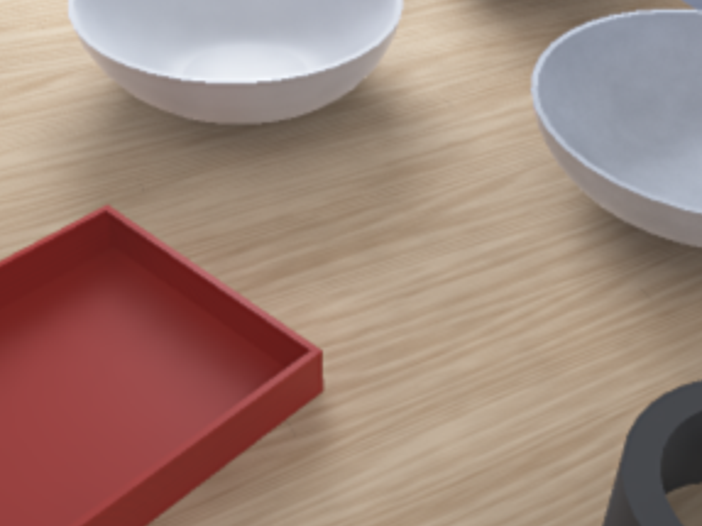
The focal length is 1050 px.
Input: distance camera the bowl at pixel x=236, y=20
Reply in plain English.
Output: The depth is 67.6cm.
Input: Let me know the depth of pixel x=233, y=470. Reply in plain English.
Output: Its depth is about 41.7cm.
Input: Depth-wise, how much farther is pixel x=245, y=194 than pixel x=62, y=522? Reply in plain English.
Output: 15.9cm behind.
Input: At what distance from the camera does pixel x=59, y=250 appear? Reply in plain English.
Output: It's roughly 49.5cm from the lens.
